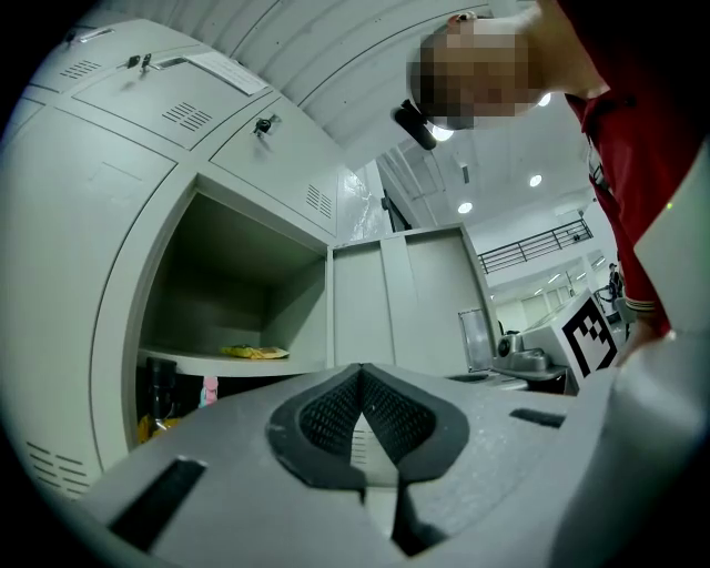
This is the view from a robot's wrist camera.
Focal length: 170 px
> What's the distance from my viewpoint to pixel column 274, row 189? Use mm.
242 mm
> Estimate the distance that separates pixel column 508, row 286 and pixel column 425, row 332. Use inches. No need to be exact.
258 in
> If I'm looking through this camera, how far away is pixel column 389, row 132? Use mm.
1057 mm
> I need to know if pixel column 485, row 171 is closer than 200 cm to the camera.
nope
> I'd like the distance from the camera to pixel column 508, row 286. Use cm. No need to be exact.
447 cm
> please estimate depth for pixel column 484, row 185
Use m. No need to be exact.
3.96 m
